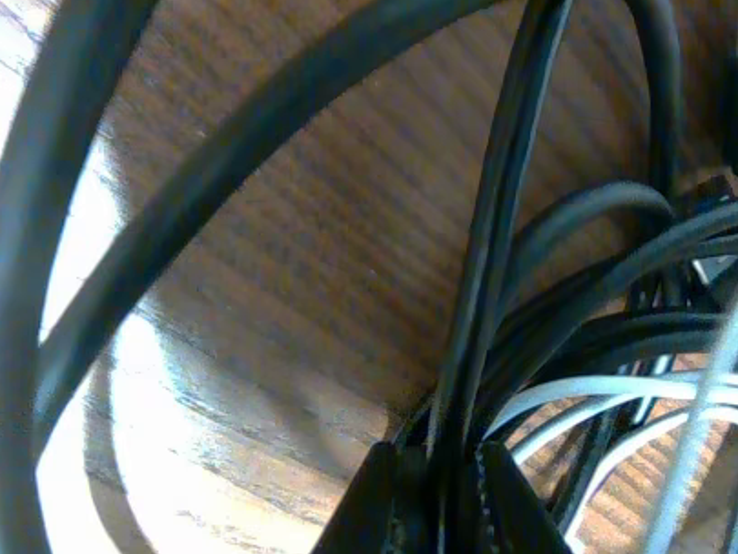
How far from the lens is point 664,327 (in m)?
0.10

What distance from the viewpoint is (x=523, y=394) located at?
104mm

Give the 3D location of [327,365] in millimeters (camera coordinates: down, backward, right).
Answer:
(15, -100, -7)

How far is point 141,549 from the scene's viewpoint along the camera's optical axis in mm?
109

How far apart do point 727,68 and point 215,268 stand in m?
0.09

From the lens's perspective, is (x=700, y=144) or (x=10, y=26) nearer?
(x=10, y=26)

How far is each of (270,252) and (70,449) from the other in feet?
0.14

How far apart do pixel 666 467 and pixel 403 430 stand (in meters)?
0.07

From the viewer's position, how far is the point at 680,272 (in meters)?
0.10

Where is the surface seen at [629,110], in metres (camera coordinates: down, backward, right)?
(-0.027, -0.090, 0.042)

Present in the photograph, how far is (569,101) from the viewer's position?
0.283 feet

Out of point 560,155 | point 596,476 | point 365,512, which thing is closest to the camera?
point 365,512

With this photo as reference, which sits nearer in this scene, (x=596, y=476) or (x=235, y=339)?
(x=235, y=339)

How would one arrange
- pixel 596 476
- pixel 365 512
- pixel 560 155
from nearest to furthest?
pixel 365 512 < pixel 560 155 < pixel 596 476

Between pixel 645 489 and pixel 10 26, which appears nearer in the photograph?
pixel 10 26

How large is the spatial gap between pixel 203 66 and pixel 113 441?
2.34 inches

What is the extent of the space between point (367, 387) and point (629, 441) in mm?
59

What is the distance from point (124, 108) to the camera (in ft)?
0.25

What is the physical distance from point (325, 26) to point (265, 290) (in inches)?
1.52

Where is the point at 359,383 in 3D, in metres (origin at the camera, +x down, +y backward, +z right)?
(0.018, -0.103, -0.001)

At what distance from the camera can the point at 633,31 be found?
0.08m

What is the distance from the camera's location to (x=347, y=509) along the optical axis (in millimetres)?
69

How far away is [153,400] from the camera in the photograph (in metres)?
0.10
